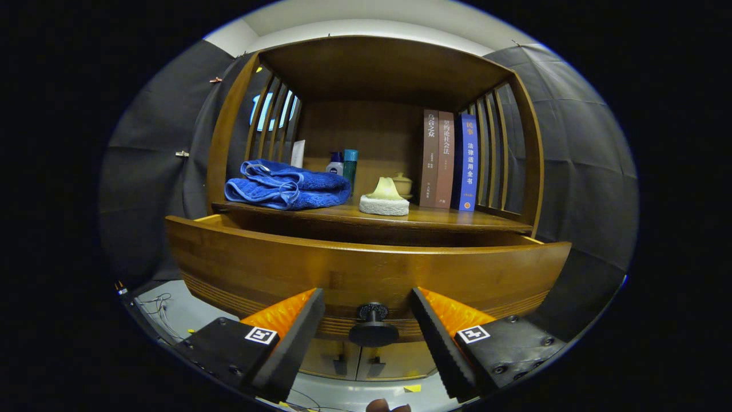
If I drew a straight line from the white tube @ column 298, row 153 to the small lidded pot @ column 402, row 184, how long would it be? (Unit: inches) No need to be exact.
Approximately 12 in.

what depth is the folded blue towel @ column 285, row 186 at
(Unit: inches) No need to be exact.
10 in.

Estimate the distance between the camera and the white tube @ column 298, row 153. (Unit: inches) No need to be exact.
That's 18 in.

What's the straight distance from the folded blue towel @ column 285, row 186 over to the point at column 407, row 308? (Unit: inches) No need to be exact.
Around 9 in.

